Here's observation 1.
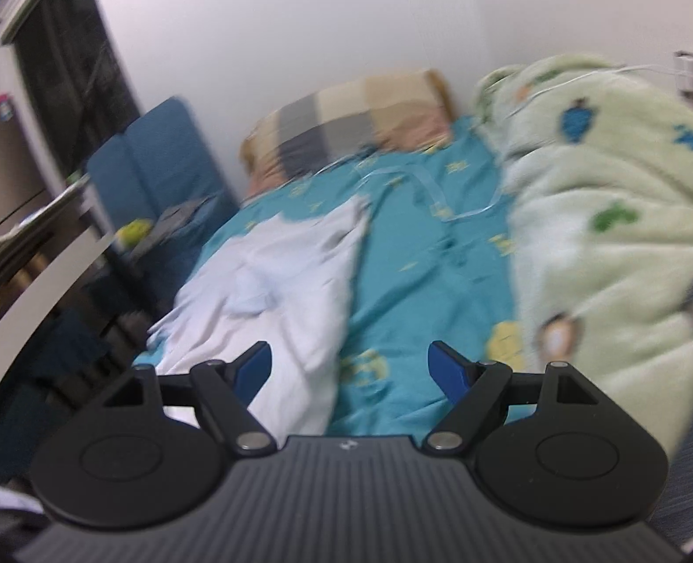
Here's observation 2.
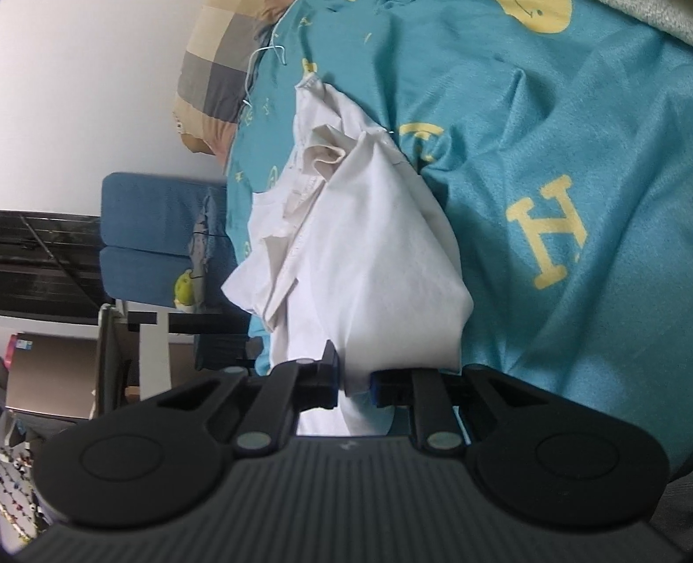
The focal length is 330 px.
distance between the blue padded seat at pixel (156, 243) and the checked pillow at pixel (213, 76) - 845 millimeters.
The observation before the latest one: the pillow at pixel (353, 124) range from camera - 976 millimeters.
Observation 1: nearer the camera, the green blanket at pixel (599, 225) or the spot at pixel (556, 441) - The spot at pixel (556, 441).
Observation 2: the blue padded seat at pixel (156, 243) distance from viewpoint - 1331 millimeters.
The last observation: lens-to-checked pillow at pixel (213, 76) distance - 799 millimeters.
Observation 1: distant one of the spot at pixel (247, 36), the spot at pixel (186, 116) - The spot at pixel (186, 116).
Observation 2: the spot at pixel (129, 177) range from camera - 1147 millimeters.
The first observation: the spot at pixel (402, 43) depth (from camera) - 1028 millimeters.
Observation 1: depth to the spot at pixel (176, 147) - 1258 millimeters.
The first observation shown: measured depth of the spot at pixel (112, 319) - 1337 millimeters.
